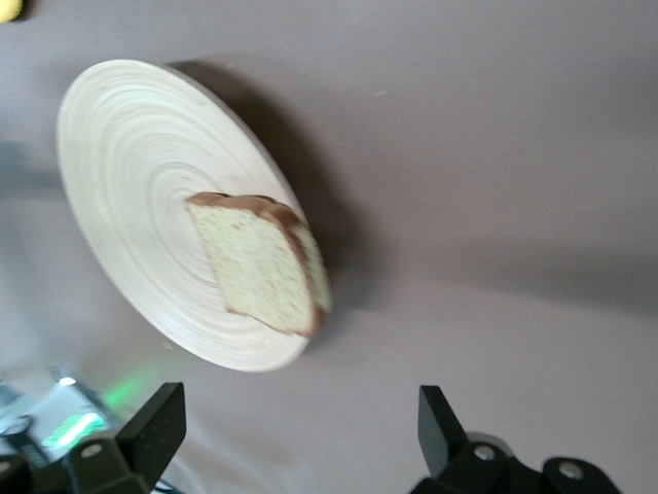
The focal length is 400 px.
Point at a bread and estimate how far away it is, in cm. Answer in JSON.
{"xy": [263, 252], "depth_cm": 26.4}
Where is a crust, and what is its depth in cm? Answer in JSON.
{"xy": [263, 206], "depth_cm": 25.1}
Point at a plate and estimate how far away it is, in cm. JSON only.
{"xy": [147, 139], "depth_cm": 32.1}
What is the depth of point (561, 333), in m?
0.250
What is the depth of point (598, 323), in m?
0.237
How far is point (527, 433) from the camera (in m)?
0.300
